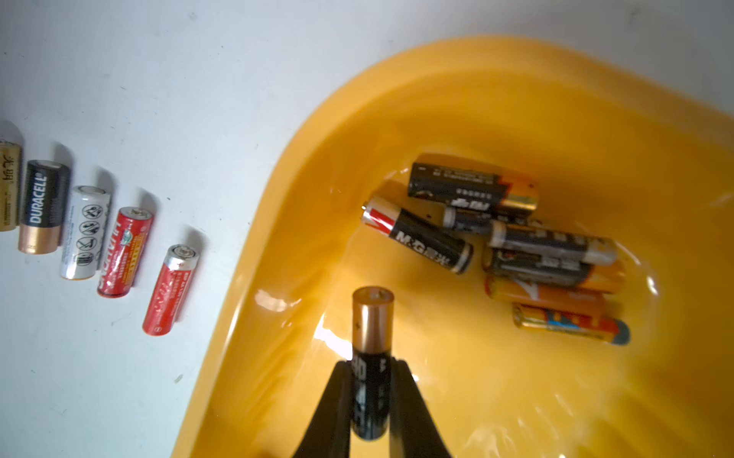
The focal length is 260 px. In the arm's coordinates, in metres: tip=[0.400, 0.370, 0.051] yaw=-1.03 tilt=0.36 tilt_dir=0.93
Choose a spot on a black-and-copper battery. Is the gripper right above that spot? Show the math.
Black-and-copper battery: pixel (372, 318)
Going straight down, the gripper lands at: (368, 373)
Error right in the image ≈ 0.003 m
Error up in the image ≈ 0.026 m
Image right, in the arm's axes = (cos(yaw), sin(yaw)) = (cos(-1.03), sin(-1.03)) = (0.515, -0.857)
Image up, in the arm's axes = (-sin(yaw), cos(yaw)) = (0.857, 0.515)
Move = error right · image right + error up · image up = 0.003 · (0.515, -0.857) + 0.026 · (0.857, 0.515) = (0.024, 0.011) m
Goal = tip + move = (0.400, 0.370) + (0.024, 0.011) = (0.424, 0.381) m
Length of the move = √(0.024² + 0.011²) = 0.026 m
Lined up (within 0.02 m)? 0.026 ≥ 0.02, so no
